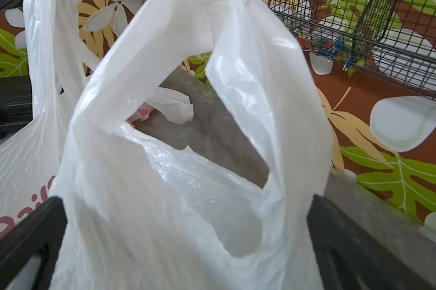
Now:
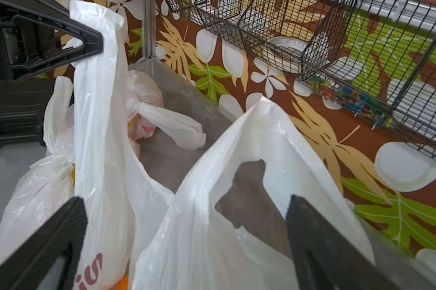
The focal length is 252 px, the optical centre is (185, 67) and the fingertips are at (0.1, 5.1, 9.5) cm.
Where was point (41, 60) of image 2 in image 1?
out of view
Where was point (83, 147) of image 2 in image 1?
[36, 70]
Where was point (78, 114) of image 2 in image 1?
[30, 41]
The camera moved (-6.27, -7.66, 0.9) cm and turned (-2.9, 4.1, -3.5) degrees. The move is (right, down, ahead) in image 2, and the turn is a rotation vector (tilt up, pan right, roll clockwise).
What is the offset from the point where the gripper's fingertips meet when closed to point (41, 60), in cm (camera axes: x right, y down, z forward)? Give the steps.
Match in image 1: out of view, so can't triangulate
Estimated depth ≈ 20.5 cm
Right of the camera = (x - centre x) × depth / focal length = (41 - 185) × 20.5 / 252 = -11.7 cm
Down from the camera = (y - centre y) × depth / focal length = (60 - 67) × 20.5 / 252 = -0.6 cm
Offset = (right, down, depth) - fingertips = (-11.7, -0.6, 20.5) - (0.1, 5.1, 9.5) = (-11.8, -5.7, 11.0) cm
Would closing now pinch that exact spot? no
